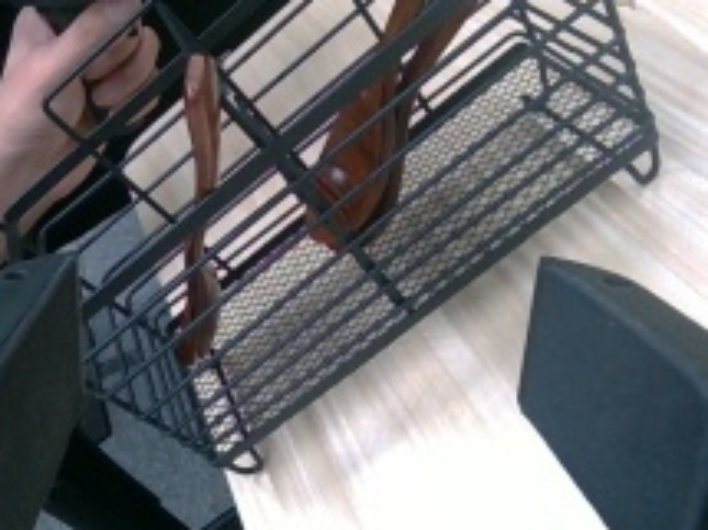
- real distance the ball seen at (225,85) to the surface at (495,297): no ball visible
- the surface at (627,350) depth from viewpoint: 8.5 cm
